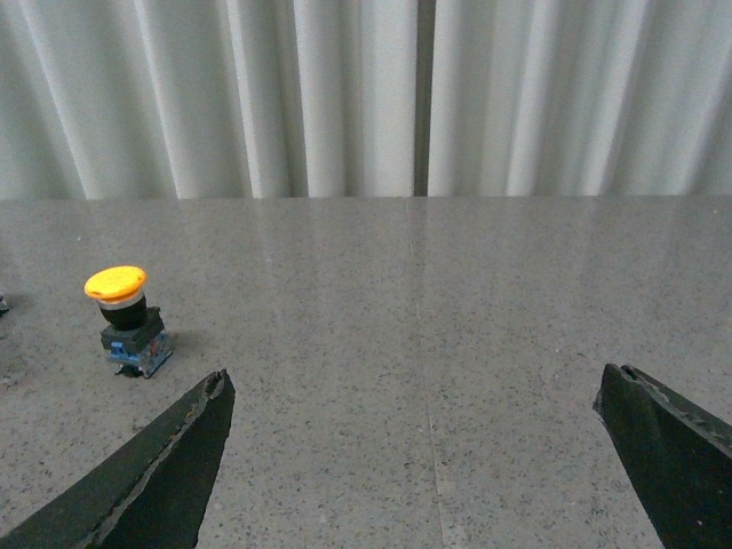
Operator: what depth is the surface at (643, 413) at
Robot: 0.086 metres from the camera.
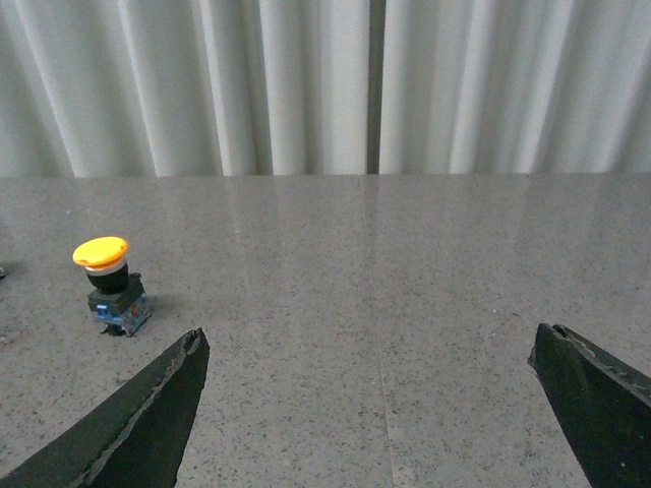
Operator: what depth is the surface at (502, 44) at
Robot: 0.600 metres from the camera.
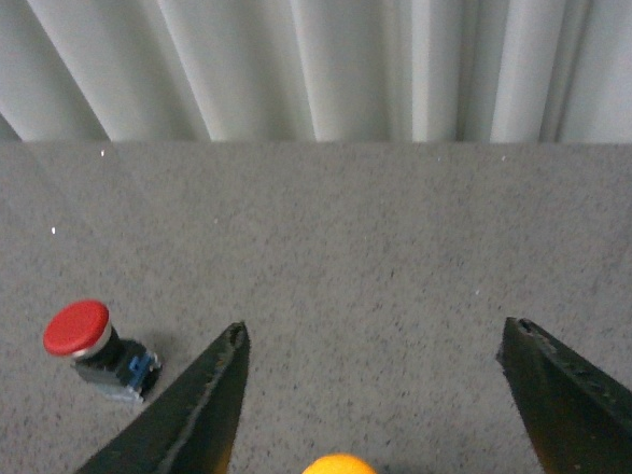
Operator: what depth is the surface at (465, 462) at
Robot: 0.238 metres from the camera.
